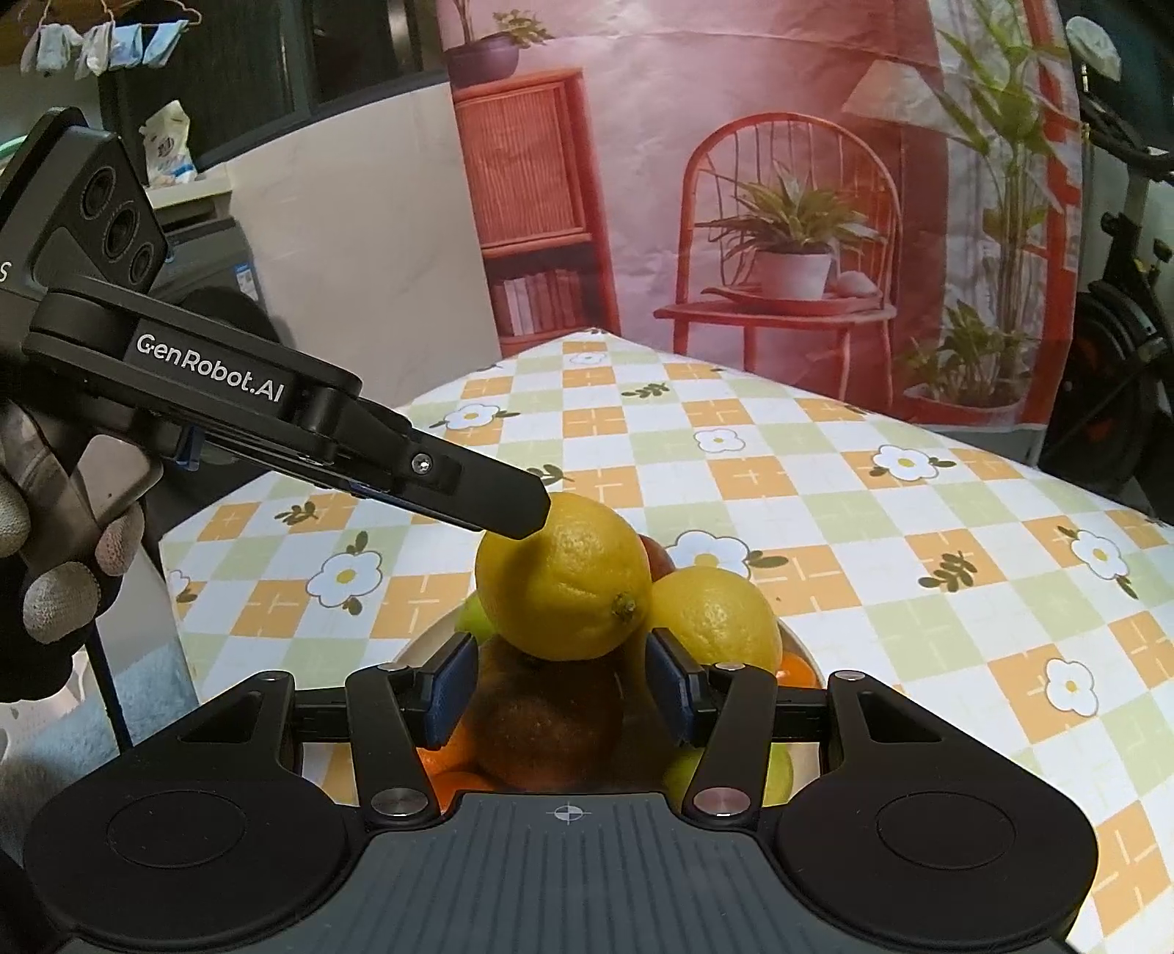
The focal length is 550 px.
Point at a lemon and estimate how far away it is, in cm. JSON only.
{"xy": [564, 594], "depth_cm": 13.8}
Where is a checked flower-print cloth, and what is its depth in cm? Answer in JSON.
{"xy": [988, 588], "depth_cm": 25.3}
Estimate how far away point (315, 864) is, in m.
0.044
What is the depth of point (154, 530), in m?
0.861
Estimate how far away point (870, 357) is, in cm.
88.8
